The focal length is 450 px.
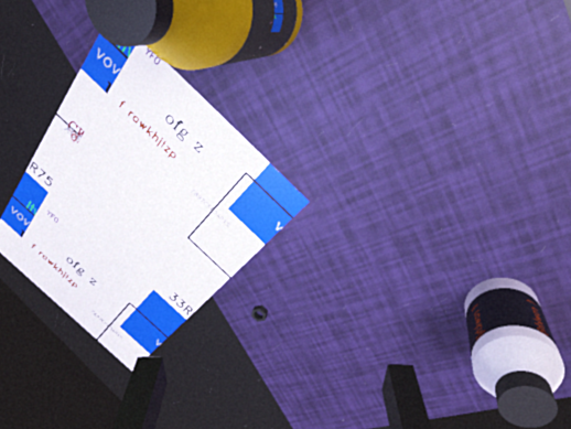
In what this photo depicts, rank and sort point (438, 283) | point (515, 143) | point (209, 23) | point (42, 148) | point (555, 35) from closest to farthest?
point (209, 23) → point (555, 35) → point (515, 143) → point (438, 283) → point (42, 148)

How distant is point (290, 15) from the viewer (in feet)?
0.927

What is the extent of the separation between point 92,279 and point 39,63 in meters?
0.209

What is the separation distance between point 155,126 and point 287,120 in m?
0.113

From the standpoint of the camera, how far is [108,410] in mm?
1818

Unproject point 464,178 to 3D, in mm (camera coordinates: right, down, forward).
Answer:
(125, -25, 319)

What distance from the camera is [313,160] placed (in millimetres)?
345

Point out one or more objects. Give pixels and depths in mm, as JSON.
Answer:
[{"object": "nut", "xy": [257, 315], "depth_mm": 411}, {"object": "bottle", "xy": [195, 11], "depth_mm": 188}]

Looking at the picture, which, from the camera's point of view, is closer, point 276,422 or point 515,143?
point 515,143

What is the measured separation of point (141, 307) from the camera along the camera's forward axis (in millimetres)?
452

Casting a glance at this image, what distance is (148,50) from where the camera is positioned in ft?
1.144

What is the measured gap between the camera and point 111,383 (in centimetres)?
51.4

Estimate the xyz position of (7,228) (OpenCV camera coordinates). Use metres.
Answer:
(-0.291, 0.015, 0.464)

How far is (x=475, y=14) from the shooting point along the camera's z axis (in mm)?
283

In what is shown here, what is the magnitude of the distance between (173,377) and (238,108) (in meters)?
0.304

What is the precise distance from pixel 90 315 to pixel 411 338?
33.2cm

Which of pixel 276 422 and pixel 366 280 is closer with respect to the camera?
pixel 366 280

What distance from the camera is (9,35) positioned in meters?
0.381
